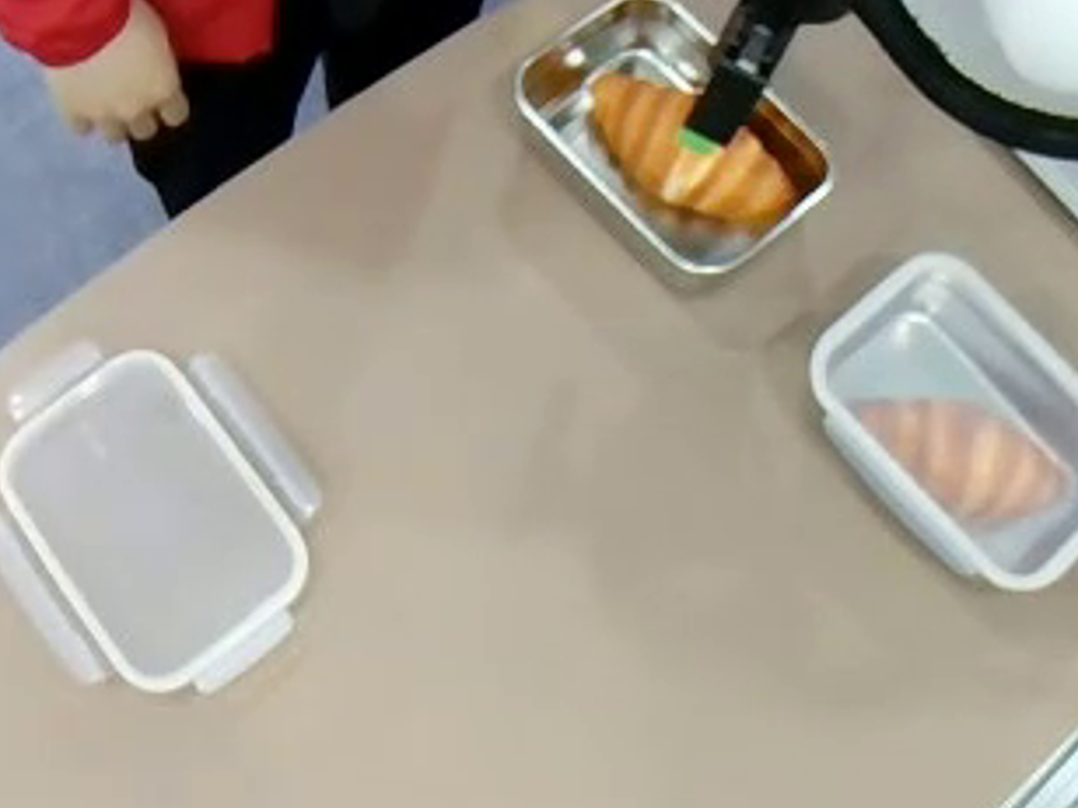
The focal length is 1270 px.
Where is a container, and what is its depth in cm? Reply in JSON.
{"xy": [929, 330], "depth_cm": 78.4}
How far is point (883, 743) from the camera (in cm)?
71.8
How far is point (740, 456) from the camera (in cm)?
74.9
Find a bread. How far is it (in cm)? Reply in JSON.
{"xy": [736, 183], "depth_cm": 75.6}
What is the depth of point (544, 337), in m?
0.75
